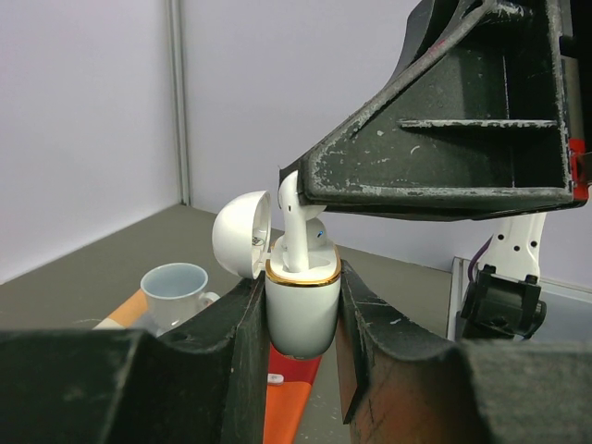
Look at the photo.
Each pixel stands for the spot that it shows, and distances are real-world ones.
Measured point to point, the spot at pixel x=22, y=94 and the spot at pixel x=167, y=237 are 14 in apart.
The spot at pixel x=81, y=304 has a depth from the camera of 22 in.
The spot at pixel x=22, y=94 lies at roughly 24 in from the camera.
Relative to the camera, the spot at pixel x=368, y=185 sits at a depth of 4 in.
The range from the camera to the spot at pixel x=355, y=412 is 3 in.
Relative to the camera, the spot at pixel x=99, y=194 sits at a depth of 31 in.
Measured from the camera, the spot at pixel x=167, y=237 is 32 in away.
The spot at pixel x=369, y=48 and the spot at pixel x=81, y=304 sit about 27 in from each other.
